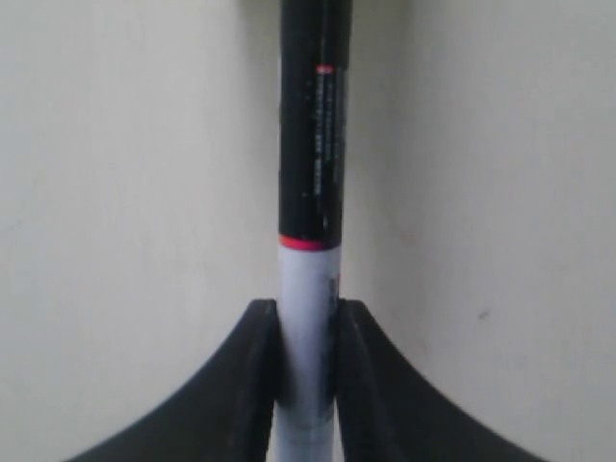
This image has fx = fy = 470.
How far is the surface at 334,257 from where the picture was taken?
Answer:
10 cm from the camera.
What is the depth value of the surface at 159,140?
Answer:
About 17 cm.
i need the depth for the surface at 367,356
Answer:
9 cm, roughly.
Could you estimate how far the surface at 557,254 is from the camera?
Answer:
Its depth is about 12 cm.
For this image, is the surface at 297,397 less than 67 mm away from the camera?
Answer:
no
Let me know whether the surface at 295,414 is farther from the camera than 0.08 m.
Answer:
yes
